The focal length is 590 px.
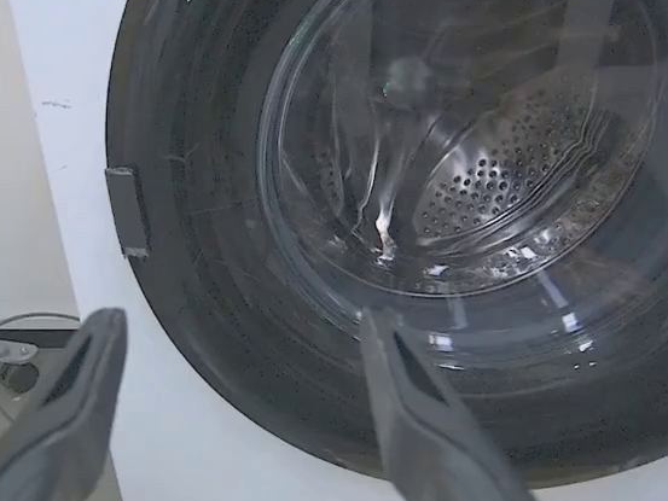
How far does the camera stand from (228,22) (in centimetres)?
35.7

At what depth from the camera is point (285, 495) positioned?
1.729 feet

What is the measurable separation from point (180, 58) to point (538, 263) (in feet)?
0.988

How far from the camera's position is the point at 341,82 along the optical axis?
0.416m

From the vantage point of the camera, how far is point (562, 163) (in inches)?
17.65

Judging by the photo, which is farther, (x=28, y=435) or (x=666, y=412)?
(x=666, y=412)

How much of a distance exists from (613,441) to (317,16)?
1.191 ft

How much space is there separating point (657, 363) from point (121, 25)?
42.1 cm

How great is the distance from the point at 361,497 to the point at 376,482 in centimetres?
2.3

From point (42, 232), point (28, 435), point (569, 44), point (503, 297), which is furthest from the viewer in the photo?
point (42, 232)

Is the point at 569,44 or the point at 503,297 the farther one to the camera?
the point at 503,297

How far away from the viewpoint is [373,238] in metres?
0.471

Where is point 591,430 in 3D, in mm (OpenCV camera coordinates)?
(186, 132, 447)

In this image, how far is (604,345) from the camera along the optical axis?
0.444 m

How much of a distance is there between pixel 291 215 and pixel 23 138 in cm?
70.5

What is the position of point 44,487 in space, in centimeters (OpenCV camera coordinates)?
(-3.6, 2.9, 6.8)

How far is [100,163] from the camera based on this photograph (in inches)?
15.72

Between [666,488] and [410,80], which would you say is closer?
[410,80]

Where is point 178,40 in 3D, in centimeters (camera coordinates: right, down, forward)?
(-9.3, -12.5, 35.1)

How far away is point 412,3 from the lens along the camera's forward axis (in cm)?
39.0

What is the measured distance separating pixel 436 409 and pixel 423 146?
1.253 ft

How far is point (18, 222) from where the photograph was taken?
1001 mm

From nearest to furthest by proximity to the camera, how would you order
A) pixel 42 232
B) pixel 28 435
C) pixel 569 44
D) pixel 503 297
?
pixel 28 435 → pixel 569 44 → pixel 503 297 → pixel 42 232
